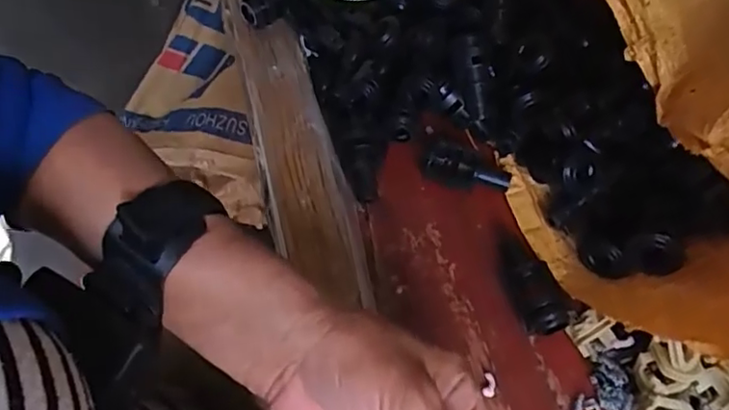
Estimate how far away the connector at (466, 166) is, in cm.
37.2
